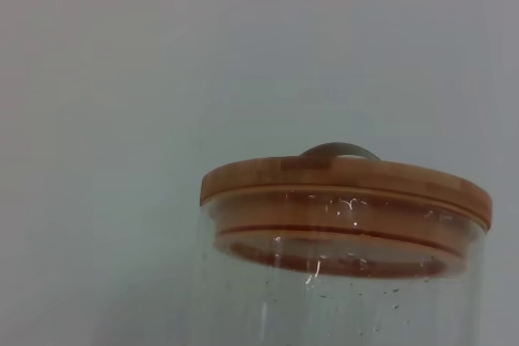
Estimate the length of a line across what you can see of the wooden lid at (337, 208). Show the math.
True size ≈ 13.7 cm
Endpoints: (201, 198), (490, 220)
Size in the image = sqrt((490 - 201)^2 + (220 - 198)^2) = 290 px
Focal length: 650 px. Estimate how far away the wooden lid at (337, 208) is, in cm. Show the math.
Depth = focal length * true size / size in the image = 650 * 13.7 / 290 = 30.7 cm
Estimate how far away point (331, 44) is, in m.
0.47
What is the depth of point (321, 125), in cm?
46.6
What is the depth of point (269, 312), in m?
0.32
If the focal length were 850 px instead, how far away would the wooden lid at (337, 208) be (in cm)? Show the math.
Depth = focal length * true size / size in the image = 850 * 13.7 / 290 = 40.2 cm
